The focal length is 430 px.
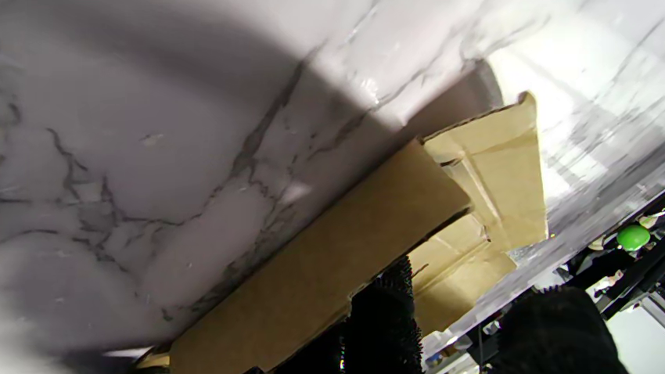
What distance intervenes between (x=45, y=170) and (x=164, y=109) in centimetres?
2.2

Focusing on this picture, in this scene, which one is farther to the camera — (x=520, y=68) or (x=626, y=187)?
(x=626, y=187)

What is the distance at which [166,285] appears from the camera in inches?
4.32

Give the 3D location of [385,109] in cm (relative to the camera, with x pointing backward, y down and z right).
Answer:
(-11.0, -1.9, 1.2)

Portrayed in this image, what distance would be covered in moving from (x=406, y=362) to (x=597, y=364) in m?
0.05

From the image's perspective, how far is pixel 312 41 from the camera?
7.9 centimetres

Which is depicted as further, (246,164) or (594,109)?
(594,109)

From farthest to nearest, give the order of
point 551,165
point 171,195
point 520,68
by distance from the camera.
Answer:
point 551,165 > point 520,68 > point 171,195

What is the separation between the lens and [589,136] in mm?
238

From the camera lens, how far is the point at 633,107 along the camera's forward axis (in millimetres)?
244

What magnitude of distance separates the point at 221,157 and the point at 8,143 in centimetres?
3.8

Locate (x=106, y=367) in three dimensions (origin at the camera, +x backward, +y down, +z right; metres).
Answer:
(-0.123, 0.057, -0.072)

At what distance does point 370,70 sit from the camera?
0.10 m

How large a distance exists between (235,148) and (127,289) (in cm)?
4.8

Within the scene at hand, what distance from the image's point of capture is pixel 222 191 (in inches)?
3.72

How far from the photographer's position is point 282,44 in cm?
7.5

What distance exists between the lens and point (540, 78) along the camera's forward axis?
0.15m

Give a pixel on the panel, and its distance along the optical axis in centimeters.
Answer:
[315,272], 10.3 centimeters
